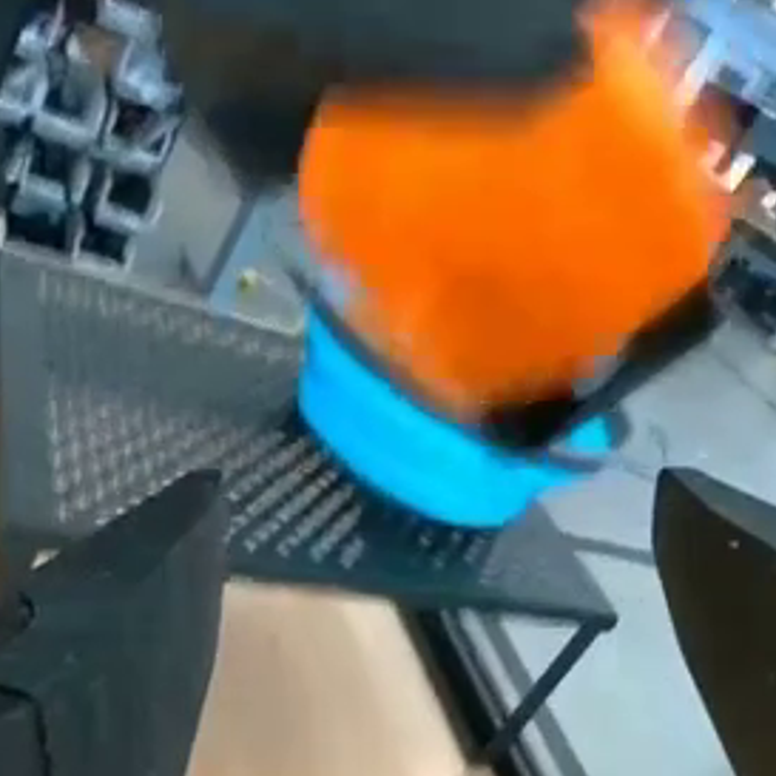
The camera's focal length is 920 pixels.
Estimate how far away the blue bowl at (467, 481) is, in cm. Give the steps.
Physical size ≈ 14.2 cm
Opposite edges: (299, 387), (570, 481)
Size in pixels = √((570 − 299)² + (481 − 387)²) = 287 px
Distance = focal length × physical size ÷ size in pixels = 920 × 14.2 ÷ 287 = 45.5 cm
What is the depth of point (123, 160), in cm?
221.2
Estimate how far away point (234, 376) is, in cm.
49.4
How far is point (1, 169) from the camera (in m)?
0.565
